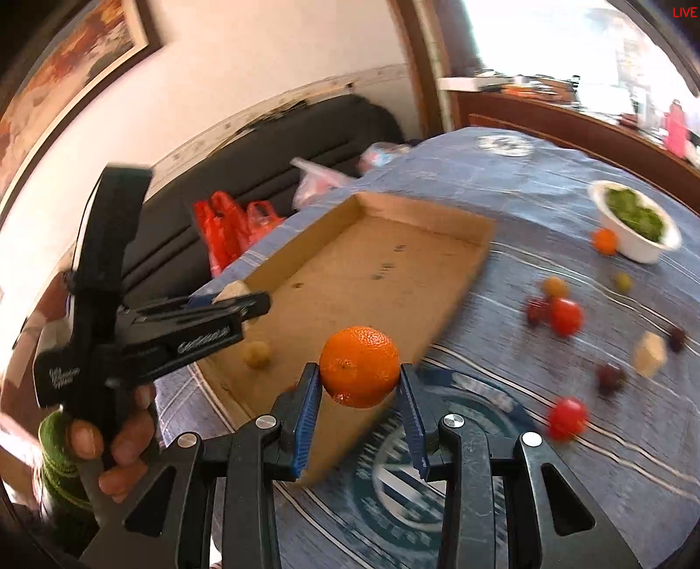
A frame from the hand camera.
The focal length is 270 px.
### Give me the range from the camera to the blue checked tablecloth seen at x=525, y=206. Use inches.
About 12.3 inches

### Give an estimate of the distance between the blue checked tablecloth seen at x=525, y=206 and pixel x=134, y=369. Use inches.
About 17.3 inches

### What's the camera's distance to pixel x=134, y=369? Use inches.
About 3.3 inches

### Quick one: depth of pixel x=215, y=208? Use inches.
About 36.2 inches

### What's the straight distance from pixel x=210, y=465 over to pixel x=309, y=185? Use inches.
About 40.2 inches

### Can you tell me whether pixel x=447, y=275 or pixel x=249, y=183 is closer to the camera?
Pixel x=447, y=275

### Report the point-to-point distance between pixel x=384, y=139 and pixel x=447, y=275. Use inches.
About 44.4 inches

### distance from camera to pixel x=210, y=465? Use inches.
About 2.4 inches

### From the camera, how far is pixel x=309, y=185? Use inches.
About 37.2 inches

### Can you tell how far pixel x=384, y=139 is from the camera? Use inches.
About 43.9 inches

